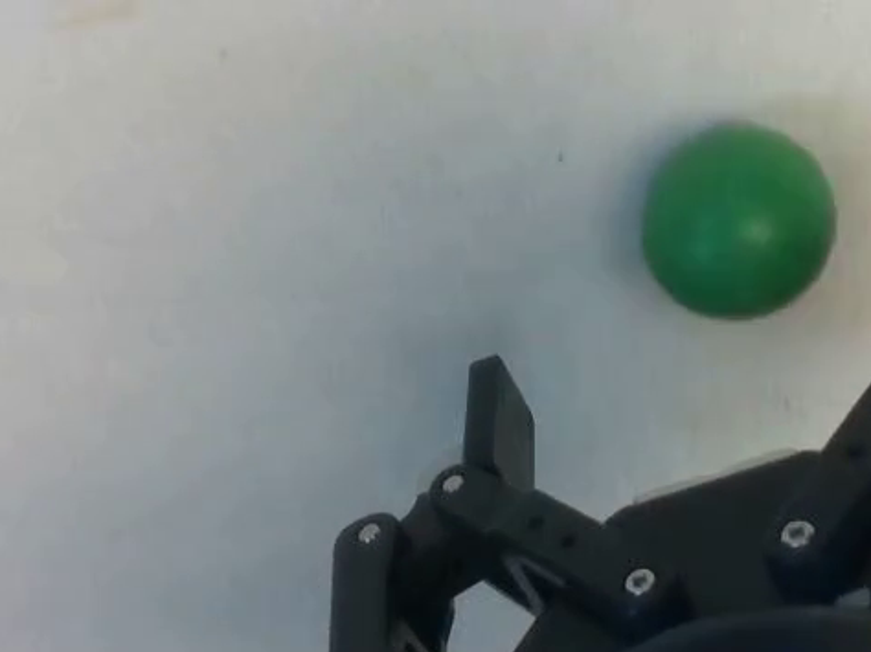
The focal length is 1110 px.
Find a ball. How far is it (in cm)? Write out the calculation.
Pixel: (737, 217)
Endpoints: (738, 123), (738, 318)
Apparent size = 318 - 123 = 195 px
Physical size ~ 4.2 cm
Distance from the camera = focal length * physical size / apparent size = 1110 * 4.2 / 195 = 23.9 cm
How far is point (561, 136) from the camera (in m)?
0.267
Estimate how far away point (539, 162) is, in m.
0.271
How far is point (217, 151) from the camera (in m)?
0.274
